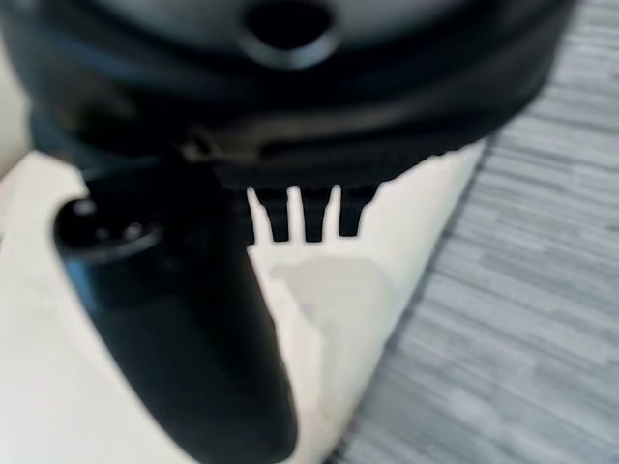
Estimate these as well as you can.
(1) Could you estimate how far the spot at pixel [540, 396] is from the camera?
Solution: 19.6 inches
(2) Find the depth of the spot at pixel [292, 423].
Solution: 4.2 inches
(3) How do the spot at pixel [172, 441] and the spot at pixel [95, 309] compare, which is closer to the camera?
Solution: The spot at pixel [95, 309]
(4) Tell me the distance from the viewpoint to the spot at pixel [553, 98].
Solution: 29.9 inches
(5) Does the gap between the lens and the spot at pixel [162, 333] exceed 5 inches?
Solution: Nope
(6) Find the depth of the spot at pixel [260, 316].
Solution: 3.4 inches
